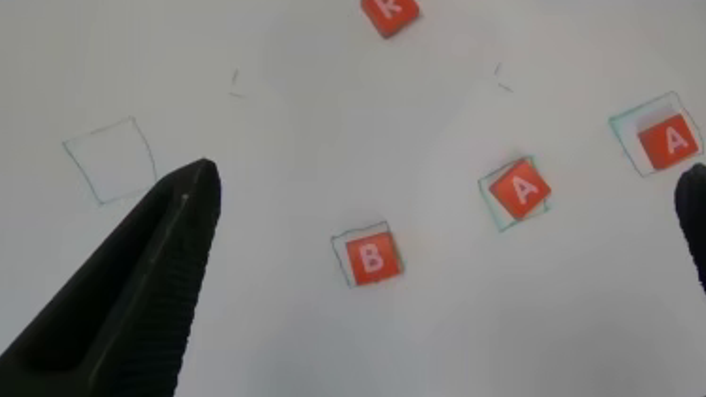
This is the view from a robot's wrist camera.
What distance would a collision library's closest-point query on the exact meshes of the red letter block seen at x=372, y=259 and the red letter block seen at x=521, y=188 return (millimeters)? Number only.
76
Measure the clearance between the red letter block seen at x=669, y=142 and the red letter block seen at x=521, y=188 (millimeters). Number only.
83
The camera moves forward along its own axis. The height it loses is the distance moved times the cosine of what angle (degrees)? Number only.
6
